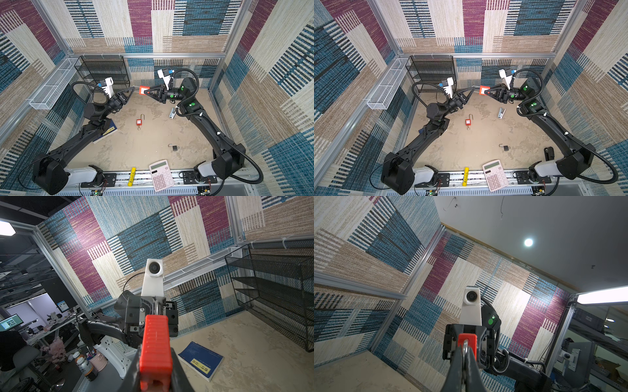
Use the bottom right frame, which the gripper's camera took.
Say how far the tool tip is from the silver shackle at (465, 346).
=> 8 millimeters
